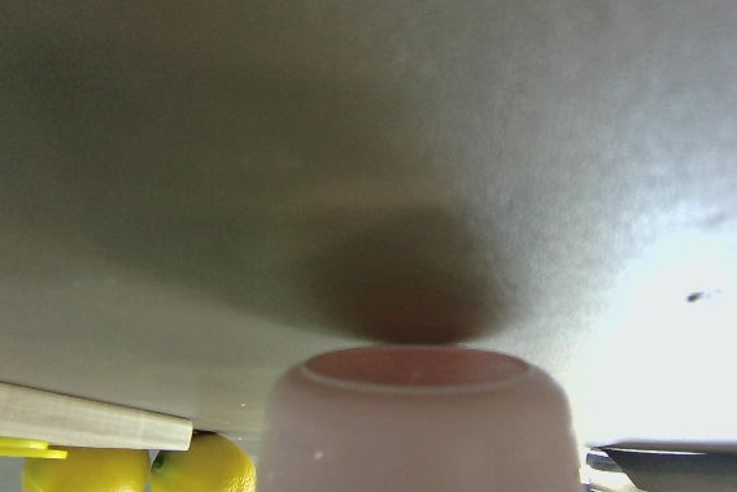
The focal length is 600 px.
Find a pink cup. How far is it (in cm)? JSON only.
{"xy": [378, 425], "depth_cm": 9.4}
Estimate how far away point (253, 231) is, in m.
0.082
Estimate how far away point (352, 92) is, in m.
0.052
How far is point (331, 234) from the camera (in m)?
0.082
